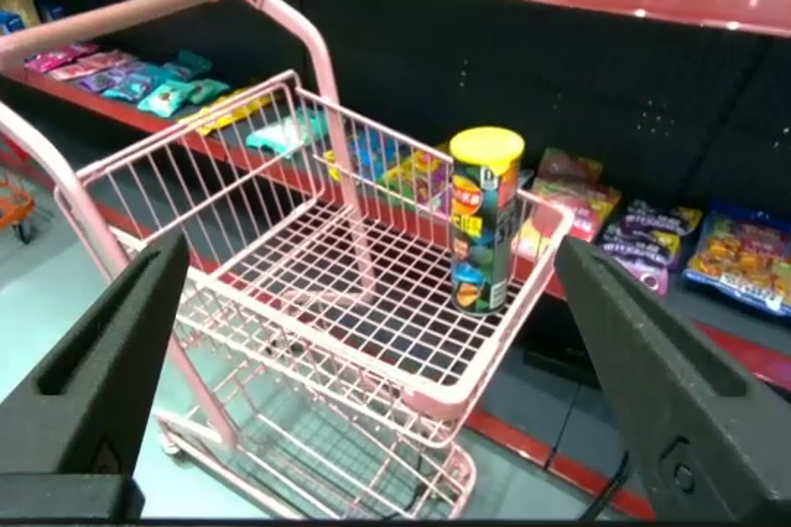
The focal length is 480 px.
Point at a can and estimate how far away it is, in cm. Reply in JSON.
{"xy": [488, 147], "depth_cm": 46.9}
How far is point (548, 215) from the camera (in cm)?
54.2
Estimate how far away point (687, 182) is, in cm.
84.9
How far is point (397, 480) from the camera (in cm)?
102.6
